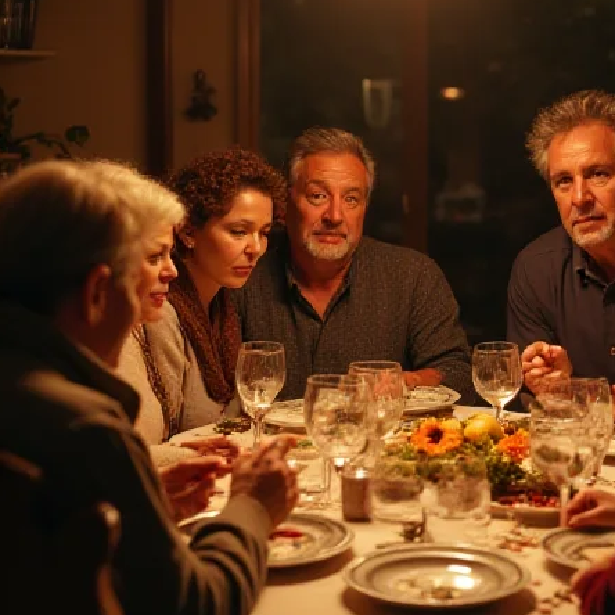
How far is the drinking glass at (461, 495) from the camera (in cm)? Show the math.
Edge pixels: (456, 457), (456, 543)
Actual size ≈ 13.3 cm
Size in the image = 543 − 457 = 86 px
Focal length ≈ 1240 px
Distance from the camera = focal length × actual size ÷ size in the image = 1240 × 13.3 ÷ 86 = 191.8 cm
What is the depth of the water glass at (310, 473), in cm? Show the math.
Edge pixels: (304, 438), (319, 507)
Actual size ≈ 13.4 cm
Size in the image = √((319 − 304)² + (507 − 438)²) = 71 px
Distance from the camera = focal length × actual size ÷ size in the image = 1240 × 13.4 ÷ 71 = 234.0 cm
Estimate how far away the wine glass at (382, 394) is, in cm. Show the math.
Edge pixels: (355, 361), (390, 436)
Actual size ≈ 15.2 cm
Size in the image = √((390 − 355)² + (436 − 361)²) = 83 px
Distance from the camera = focal length × actual size ÷ size in the image = 1240 × 15.2 ÷ 83 = 227.1 cm
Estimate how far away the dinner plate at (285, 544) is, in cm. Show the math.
Edge pixels: (184, 534), (354, 536)
Actual size ≈ 25.9 cm
Size in the image = √((354 − 184)² + (536 − 534)²) = 170 px
Distance from the camera = focal length × actual size ÷ size in the image = 1240 × 25.9 ÷ 170 = 188.9 cm
